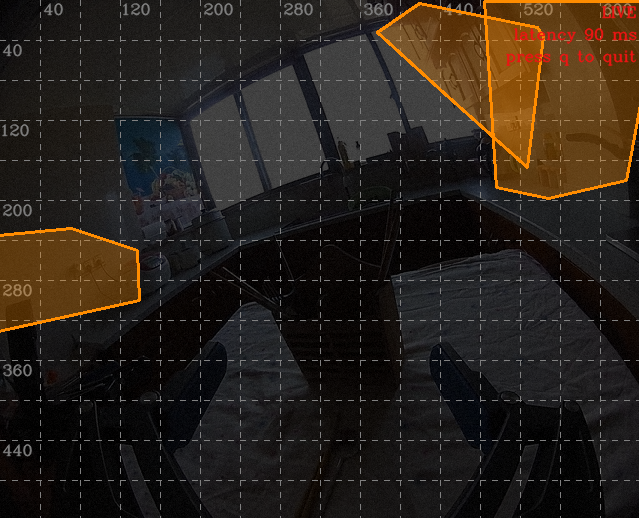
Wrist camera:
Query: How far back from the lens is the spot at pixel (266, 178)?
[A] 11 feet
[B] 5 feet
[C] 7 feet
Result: [C] 7 feet
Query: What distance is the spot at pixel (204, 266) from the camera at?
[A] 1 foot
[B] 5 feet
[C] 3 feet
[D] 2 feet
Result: [B] 5 feet
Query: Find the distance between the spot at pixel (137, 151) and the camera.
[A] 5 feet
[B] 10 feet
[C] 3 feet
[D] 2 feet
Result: [A] 5 feet
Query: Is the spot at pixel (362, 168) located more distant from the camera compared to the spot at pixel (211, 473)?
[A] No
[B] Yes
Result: [B] Yes
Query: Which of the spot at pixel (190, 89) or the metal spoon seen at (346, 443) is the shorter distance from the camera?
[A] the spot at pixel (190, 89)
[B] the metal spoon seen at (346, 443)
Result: [B] the metal spoon seen at (346, 443)
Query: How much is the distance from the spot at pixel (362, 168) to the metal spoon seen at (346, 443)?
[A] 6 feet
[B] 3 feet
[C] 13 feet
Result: [A] 6 feet
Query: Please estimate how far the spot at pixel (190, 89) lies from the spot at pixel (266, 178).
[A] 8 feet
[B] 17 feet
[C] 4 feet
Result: [C] 4 feet
